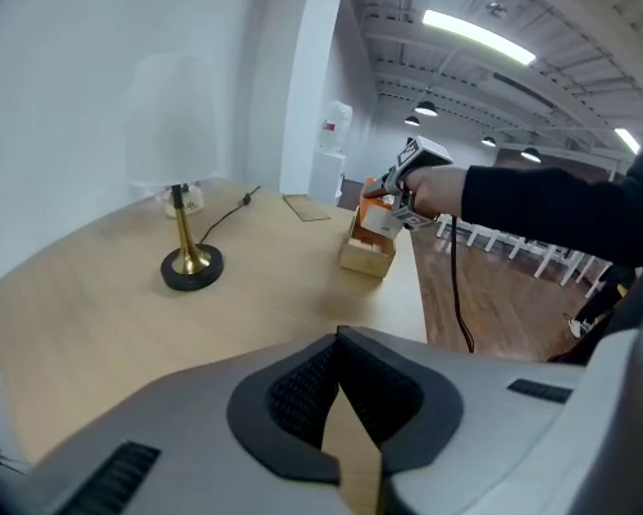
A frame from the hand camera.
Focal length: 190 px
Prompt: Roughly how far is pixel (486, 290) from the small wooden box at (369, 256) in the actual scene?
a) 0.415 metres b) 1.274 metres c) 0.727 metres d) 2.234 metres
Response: d

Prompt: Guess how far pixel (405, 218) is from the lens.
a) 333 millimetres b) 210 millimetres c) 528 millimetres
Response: a

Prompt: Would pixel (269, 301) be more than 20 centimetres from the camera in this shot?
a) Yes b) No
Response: a

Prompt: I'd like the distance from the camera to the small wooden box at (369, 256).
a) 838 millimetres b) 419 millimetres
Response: b

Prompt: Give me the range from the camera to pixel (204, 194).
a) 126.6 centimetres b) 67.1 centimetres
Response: b

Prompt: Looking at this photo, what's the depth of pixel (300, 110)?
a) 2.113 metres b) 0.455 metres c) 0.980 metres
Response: c

